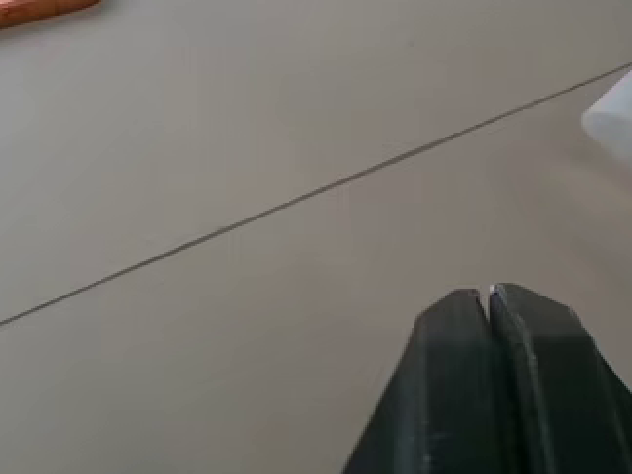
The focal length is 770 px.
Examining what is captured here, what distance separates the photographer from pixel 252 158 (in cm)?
24.0

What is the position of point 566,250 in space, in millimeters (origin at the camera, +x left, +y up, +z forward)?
(-66, -3, 199)

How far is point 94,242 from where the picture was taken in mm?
216

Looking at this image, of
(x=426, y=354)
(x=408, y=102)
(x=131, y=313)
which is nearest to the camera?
(x=426, y=354)

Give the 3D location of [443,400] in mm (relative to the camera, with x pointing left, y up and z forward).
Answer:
(-11, -14, 67)

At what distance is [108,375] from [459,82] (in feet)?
0.499

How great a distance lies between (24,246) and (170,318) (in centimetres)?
5.4

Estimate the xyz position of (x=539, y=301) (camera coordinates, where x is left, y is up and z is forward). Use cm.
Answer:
(-2.5, -0.7, 8.4)

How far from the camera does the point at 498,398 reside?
2.72 inches

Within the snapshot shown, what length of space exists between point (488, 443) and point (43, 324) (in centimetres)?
15.5

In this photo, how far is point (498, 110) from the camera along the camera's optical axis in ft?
0.819

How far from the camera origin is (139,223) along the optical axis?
0.723ft

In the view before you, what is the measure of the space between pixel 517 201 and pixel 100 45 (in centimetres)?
17.2

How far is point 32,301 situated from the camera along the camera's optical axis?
0.661 ft

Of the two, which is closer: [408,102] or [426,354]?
[426,354]

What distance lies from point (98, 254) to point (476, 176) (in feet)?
0.352

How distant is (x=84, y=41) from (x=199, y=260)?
0.137 m

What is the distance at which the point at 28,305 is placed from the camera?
7.90 inches

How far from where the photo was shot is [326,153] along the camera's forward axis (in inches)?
9.43

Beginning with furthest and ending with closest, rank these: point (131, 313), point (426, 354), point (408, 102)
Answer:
point (408, 102) → point (131, 313) → point (426, 354)

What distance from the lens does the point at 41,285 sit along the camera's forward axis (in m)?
0.206

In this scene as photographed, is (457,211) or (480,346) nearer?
(480,346)
